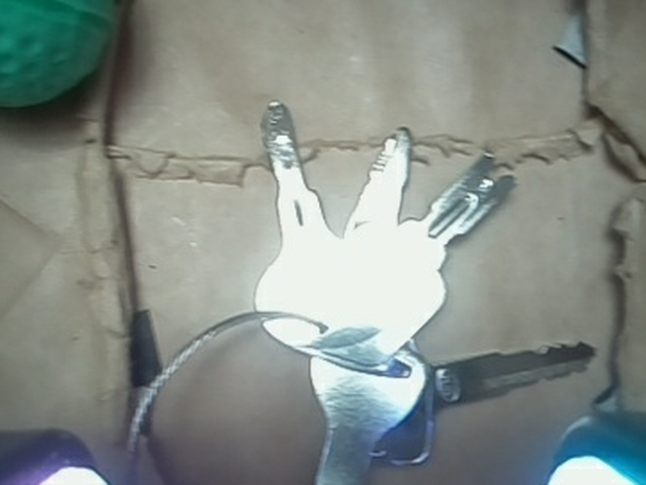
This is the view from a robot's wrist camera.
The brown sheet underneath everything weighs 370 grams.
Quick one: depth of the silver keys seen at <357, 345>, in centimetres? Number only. 11.6
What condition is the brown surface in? It is torn in several places.
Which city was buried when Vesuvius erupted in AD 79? Pompeii was buried by the eruption.
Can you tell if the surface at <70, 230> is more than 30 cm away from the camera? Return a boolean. False
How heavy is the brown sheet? The brown sheet weighs 370 grams.
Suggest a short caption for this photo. Bunch of keys on torn cardboard
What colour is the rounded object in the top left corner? Green
